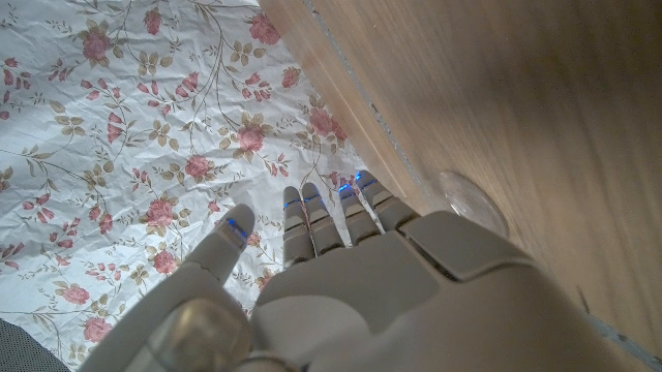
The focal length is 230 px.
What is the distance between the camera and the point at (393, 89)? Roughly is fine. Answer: 20 cm
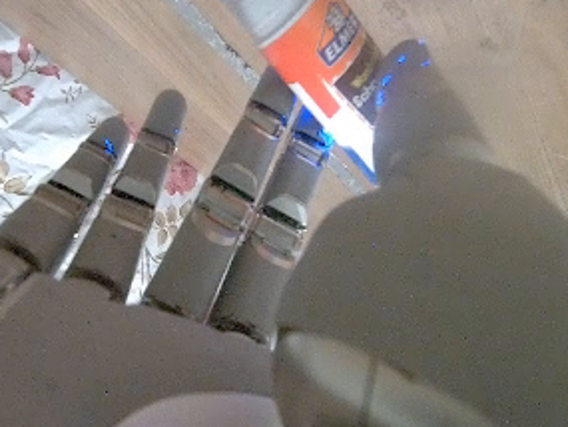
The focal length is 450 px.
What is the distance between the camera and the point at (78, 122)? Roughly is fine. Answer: 47 cm
